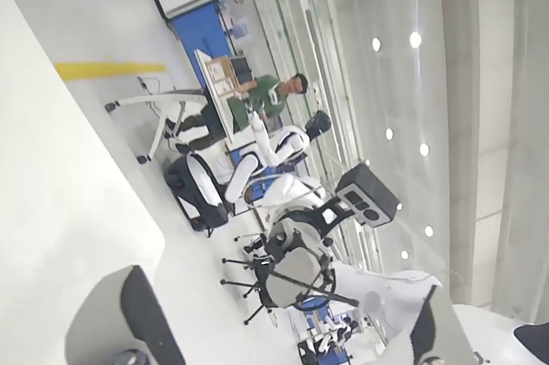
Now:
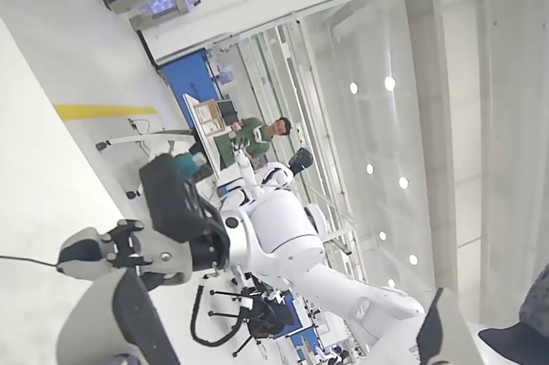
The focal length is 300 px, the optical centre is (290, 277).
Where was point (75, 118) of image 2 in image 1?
[81, 78]
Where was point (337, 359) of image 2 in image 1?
[346, 329]
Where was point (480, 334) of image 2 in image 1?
[515, 332]
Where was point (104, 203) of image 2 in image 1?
[110, 173]
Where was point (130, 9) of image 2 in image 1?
out of view
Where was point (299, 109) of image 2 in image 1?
[317, 67]
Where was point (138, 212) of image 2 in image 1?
[149, 179]
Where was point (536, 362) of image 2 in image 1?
out of view
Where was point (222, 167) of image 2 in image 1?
[235, 130]
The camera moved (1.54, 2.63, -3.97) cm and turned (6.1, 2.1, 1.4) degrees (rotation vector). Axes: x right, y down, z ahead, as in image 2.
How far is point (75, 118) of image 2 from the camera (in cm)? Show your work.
Same point in image 1: (81, 78)
Lens distortion: too large to triangulate
Estimated depth: about 210.9 cm
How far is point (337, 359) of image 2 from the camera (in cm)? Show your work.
Same point in image 1: (346, 329)
Lens distortion: small
Corrected for the turn = (346, 329) rotated by (-6.1, -2.1, -1.4) degrees = (338, 361)
Disparity in y = 361 - 359 = 2 px, too small to triangulate
Estimated depth: about 523.3 cm
